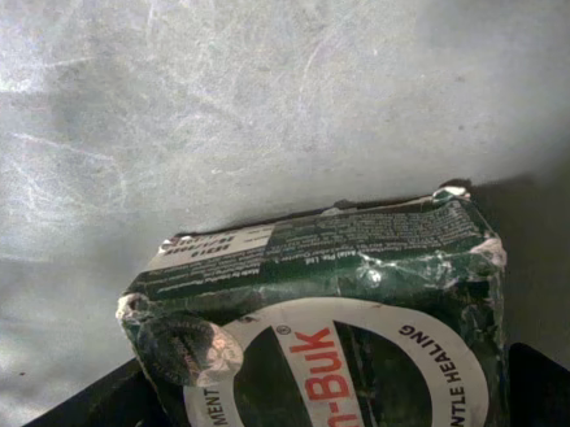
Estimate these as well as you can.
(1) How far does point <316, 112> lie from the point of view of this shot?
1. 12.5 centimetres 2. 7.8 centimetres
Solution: 2
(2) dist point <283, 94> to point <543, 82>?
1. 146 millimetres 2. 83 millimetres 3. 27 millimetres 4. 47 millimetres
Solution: 4
